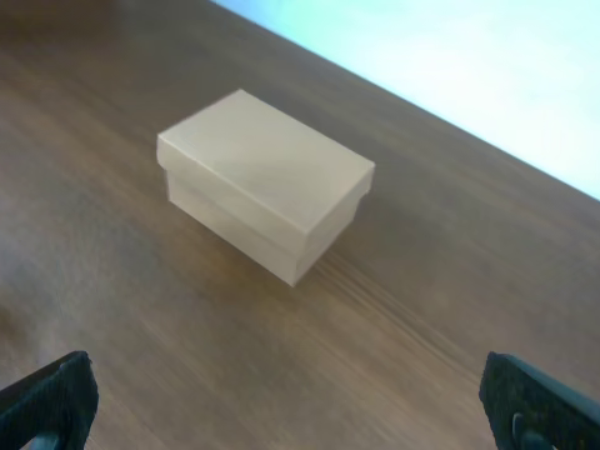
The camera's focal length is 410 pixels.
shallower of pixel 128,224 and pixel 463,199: pixel 128,224
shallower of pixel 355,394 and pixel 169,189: pixel 355,394
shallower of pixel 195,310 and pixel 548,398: pixel 548,398
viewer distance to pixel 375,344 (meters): 0.428
